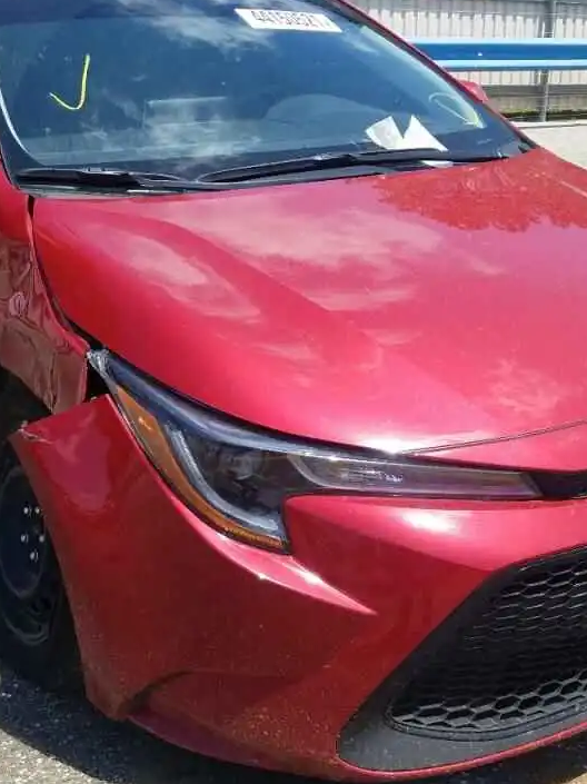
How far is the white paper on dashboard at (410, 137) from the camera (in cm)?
333.8
